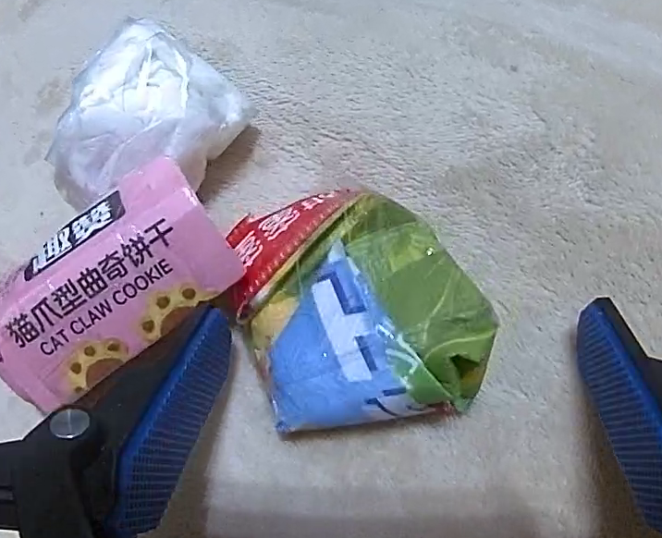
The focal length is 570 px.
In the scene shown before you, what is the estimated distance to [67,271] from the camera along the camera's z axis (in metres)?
0.11

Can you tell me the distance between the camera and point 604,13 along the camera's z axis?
0.18m

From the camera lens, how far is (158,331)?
11.6 centimetres

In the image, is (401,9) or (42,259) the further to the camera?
(401,9)

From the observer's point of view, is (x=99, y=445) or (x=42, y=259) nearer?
(x=99, y=445)

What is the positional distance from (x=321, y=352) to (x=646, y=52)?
0.507ft

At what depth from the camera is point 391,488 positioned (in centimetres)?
11.2

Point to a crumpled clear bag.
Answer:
(148,109)

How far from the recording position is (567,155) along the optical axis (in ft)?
0.47

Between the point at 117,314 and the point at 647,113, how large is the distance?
153 millimetres

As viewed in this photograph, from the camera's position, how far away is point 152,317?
11.5 cm

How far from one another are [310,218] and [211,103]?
4.7 cm

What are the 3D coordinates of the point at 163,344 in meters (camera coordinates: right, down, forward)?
(-0.032, 0.015, 0.105)

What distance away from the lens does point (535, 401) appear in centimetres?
11.5

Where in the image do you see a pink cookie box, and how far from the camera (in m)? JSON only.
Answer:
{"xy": [102, 285], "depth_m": 0.113}

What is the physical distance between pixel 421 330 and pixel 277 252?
3.6 centimetres

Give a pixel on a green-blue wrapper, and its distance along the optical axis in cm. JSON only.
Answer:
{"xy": [379, 322], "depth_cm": 10.5}

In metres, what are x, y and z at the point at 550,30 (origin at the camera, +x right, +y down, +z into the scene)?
(0.077, -0.083, 0.176)

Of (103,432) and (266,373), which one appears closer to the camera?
(103,432)

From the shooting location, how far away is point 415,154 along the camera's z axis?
0.15m
